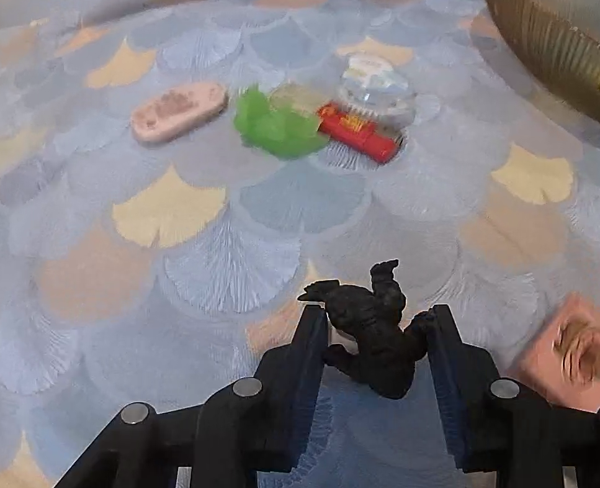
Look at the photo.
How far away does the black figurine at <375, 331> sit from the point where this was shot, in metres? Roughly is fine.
0.11m
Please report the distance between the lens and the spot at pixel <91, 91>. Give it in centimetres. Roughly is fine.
22cm
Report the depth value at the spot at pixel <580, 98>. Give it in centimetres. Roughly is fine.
18cm
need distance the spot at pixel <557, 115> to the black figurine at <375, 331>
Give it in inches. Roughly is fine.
9in
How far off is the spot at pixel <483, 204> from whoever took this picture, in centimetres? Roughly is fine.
17cm
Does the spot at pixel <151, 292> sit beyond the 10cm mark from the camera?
Yes
